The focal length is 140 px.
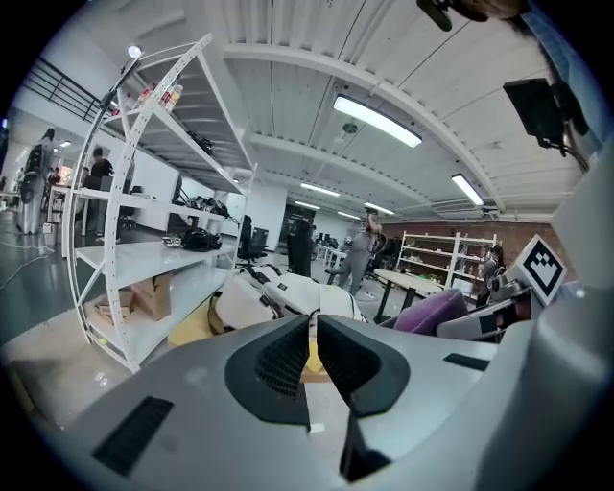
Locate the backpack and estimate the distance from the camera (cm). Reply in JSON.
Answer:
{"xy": [279, 297], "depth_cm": 42.5}

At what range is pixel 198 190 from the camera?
397.9cm

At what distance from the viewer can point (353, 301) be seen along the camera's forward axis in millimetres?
530

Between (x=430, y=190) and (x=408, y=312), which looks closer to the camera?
(x=408, y=312)

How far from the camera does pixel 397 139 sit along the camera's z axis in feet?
6.183

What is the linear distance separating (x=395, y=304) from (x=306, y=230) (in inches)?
109.85

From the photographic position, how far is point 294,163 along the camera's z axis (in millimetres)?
3742

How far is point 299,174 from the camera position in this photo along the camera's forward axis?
440.0 cm

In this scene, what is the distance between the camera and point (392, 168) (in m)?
2.778

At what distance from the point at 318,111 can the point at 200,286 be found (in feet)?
9.642

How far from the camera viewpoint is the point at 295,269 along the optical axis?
147.2cm

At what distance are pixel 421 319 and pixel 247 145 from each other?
382.4 centimetres

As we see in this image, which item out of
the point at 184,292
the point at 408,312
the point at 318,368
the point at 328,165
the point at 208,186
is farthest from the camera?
the point at 328,165

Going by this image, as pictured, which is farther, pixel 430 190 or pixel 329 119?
pixel 430 190

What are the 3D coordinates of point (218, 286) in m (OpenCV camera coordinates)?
(-1.163, 0.529, 1.634)

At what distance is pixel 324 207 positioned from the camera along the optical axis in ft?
18.609

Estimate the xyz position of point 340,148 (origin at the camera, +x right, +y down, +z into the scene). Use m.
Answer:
(0.618, -1.985, 2.632)

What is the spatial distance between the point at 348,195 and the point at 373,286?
3249mm
